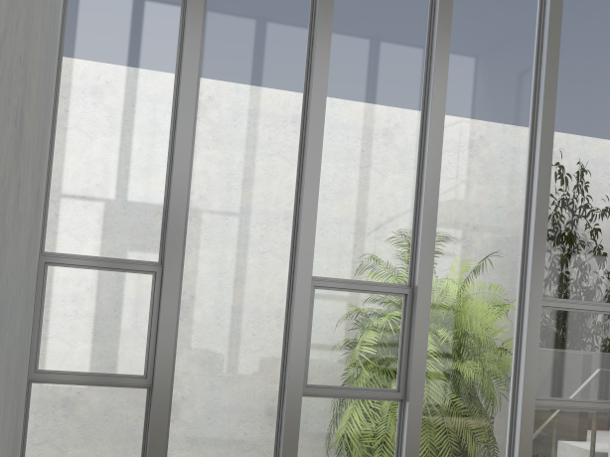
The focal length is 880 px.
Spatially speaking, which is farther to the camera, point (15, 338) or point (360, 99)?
point (360, 99)

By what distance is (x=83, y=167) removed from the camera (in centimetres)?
592

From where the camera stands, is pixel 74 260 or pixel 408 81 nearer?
pixel 74 260

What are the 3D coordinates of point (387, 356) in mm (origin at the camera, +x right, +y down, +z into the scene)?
(607, 934, 6396)

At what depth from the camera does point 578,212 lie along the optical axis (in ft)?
22.6

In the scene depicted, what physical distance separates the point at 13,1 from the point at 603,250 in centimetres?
579

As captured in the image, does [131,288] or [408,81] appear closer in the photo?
[131,288]

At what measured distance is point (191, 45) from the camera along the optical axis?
19.8 feet

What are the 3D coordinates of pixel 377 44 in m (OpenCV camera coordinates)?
(0.53, -1.35, 6.53)

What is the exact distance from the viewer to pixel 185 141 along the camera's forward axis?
599cm

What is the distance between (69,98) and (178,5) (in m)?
0.99

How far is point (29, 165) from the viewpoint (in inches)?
135

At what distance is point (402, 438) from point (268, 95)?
265 centimetres

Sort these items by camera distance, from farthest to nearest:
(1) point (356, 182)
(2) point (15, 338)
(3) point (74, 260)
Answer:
1. (1) point (356, 182)
2. (3) point (74, 260)
3. (2) point (15, 338)

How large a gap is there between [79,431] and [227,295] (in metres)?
1.33

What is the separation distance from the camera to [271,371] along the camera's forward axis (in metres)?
6.16

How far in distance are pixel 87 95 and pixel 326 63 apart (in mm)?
1657

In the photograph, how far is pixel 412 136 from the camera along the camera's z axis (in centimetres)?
656

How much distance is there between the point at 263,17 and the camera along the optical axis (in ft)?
20.7

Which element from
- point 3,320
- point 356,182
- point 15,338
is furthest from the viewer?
point 356,182

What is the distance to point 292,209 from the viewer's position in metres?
6.28

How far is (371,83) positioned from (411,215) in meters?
1.01

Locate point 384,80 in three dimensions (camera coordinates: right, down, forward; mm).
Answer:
(589, -1083, 6526)
